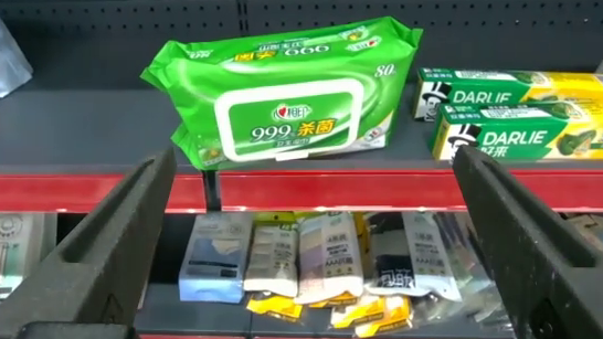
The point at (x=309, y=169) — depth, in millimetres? Its depth is about 350 mm.
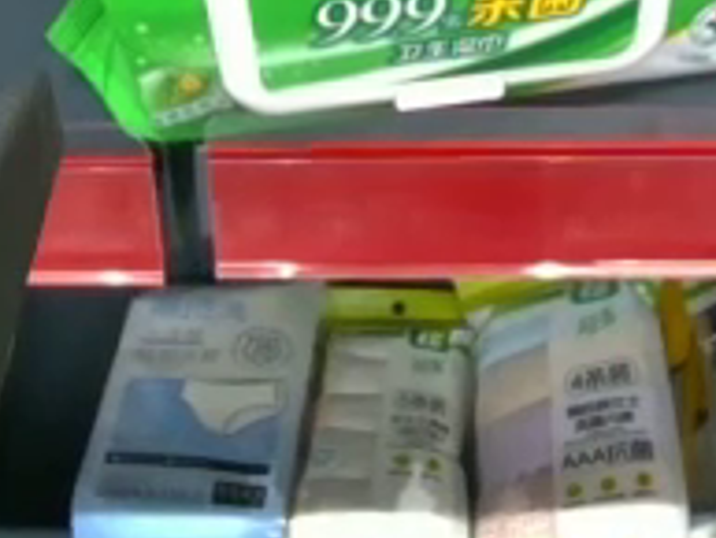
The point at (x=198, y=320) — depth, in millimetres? Its depth is about 796 mm.
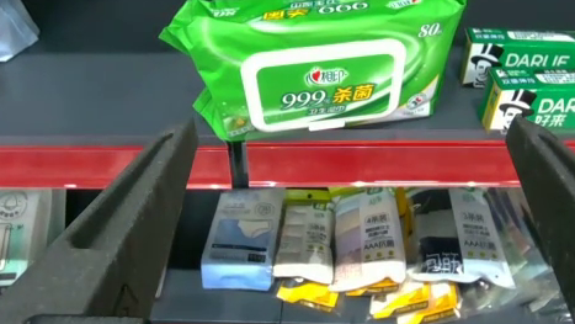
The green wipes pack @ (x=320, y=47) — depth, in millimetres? Its depth is about 285 mm.
